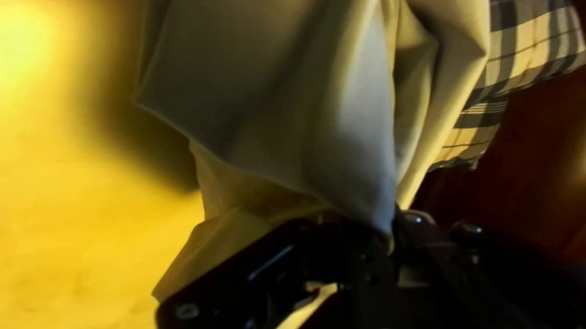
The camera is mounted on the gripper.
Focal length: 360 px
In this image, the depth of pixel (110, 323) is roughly 16.1 inches.
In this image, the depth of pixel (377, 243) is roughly 4.2 inches.
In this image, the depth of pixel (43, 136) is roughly 10.3 inches.
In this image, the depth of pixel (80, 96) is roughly 10.3 inches.
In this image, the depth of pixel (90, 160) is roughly 11.5 inches.
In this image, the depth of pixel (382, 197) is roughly 5.0 inches.
